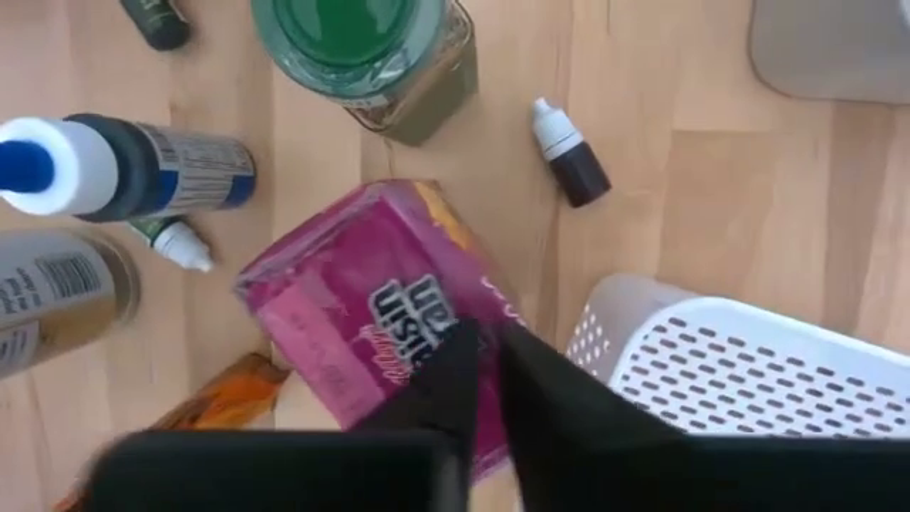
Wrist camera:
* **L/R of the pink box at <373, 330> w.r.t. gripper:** left
